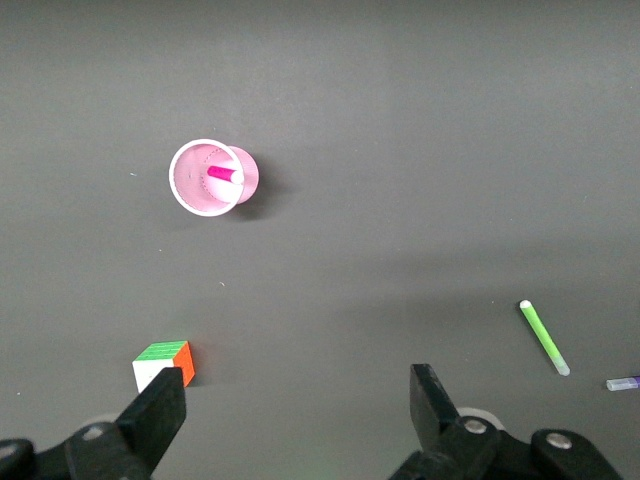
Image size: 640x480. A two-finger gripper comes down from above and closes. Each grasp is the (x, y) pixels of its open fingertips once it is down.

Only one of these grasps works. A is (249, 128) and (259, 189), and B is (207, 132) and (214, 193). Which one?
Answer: B

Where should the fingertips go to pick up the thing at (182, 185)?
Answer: [[223, 220], [251, 155]]

